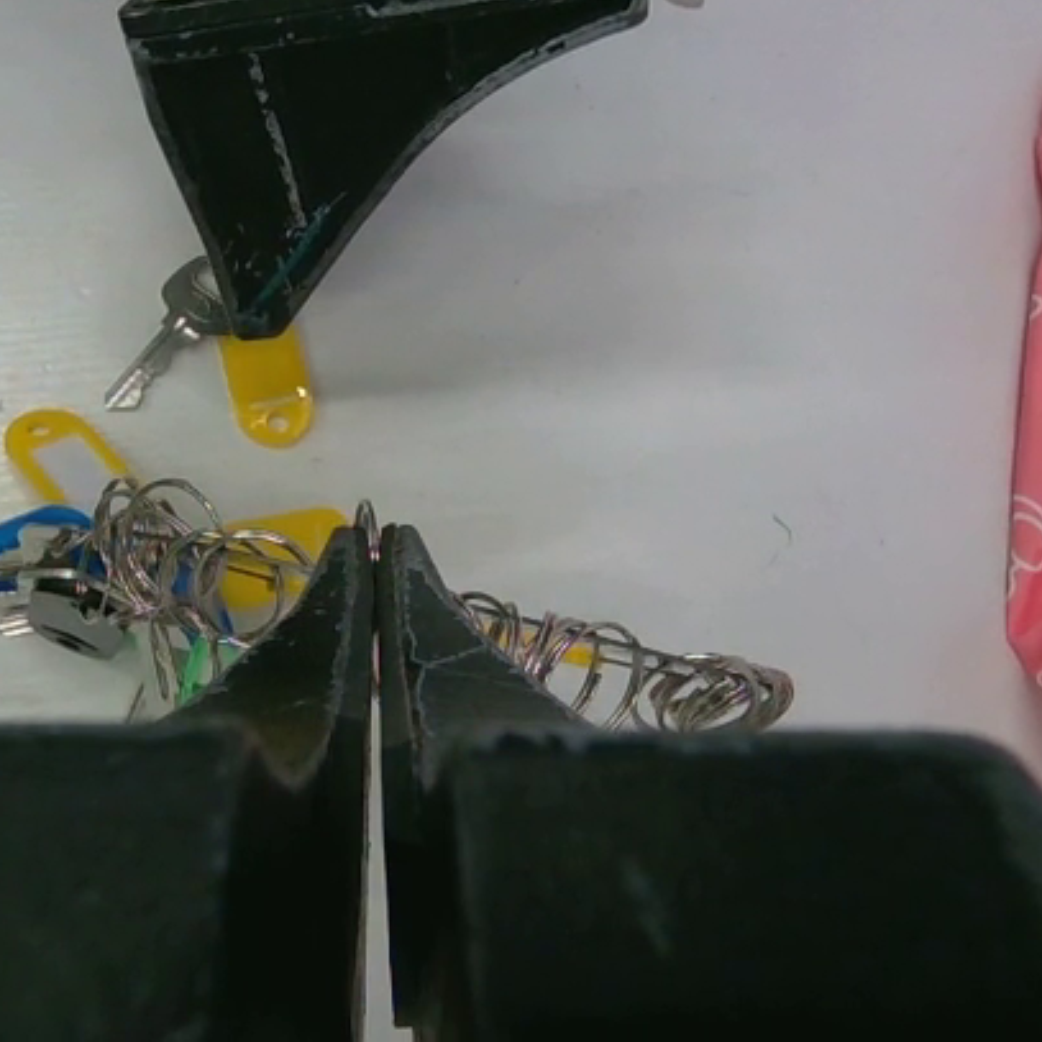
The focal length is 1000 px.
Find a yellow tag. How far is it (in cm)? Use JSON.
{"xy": [270, 377], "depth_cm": 28.1}
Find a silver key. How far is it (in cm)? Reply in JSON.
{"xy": [195, 318], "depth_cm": 27.8}
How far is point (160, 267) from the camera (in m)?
0.281
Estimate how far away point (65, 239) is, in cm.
27.4
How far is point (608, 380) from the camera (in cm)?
32.0
